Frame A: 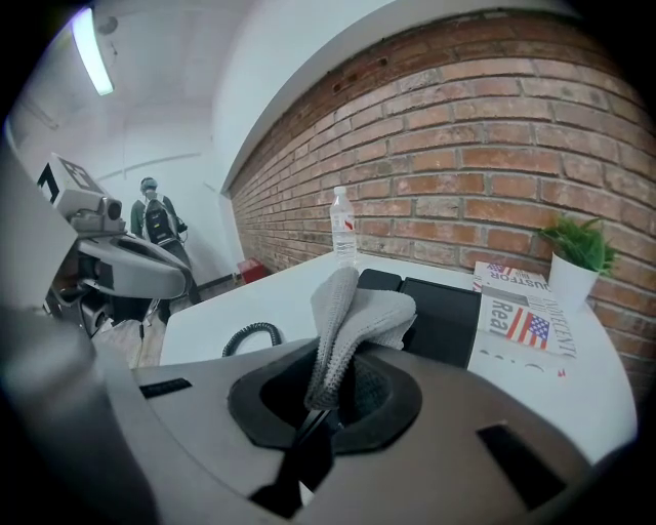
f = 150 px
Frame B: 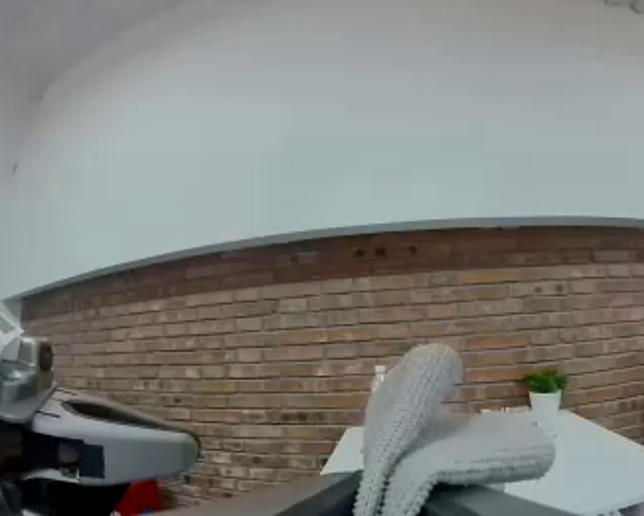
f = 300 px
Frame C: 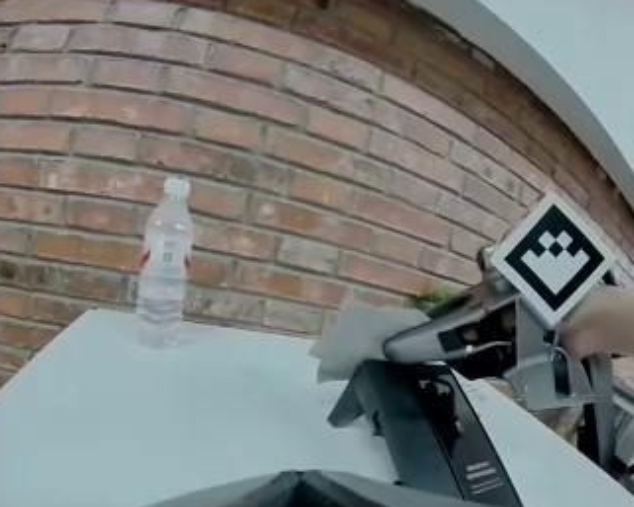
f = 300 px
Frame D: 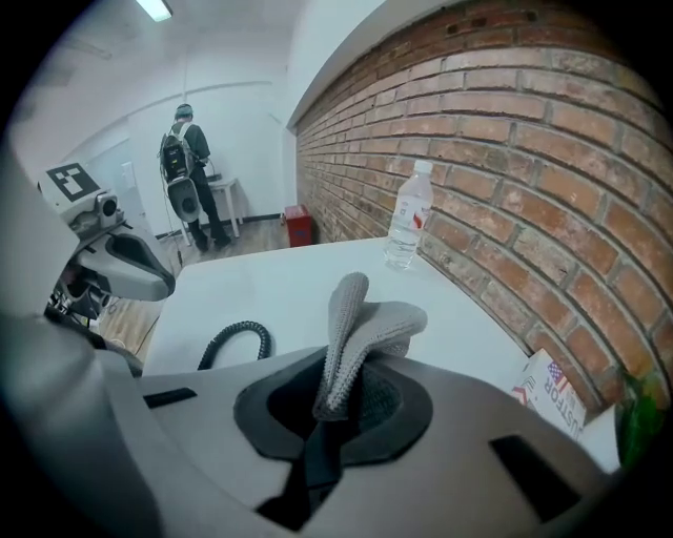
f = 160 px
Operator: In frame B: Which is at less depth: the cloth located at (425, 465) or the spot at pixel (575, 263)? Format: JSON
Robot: {"value": "cloth located at (425, 465)"}
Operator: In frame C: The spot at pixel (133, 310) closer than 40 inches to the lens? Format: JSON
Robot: {"value": true}
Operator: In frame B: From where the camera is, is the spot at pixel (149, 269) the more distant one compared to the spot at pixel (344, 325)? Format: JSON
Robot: {"value": true}
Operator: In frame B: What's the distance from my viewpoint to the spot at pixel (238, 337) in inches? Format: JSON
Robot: {"value_in": 45.7}
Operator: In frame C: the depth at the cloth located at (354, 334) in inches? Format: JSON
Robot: {"value_in": 11.2}
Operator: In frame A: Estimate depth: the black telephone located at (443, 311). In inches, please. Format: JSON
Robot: {"value_in": 4.1}
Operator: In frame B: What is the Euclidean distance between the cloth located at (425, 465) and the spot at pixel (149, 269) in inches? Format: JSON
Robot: {"value_in": 61.7}
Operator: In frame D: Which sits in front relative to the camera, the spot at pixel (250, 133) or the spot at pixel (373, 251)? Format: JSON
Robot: {"value": "spot at pixel (373, 251)"}
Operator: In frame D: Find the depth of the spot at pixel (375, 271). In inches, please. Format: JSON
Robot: {"value_in": 13.7}
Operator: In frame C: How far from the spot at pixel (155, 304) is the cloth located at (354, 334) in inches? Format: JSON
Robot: {"value_in": 10.2}
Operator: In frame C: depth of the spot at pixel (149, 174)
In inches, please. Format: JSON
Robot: {"value_in": 17.9}
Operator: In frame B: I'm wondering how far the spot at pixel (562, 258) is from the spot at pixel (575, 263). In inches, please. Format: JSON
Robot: {"value_in": 2.5}
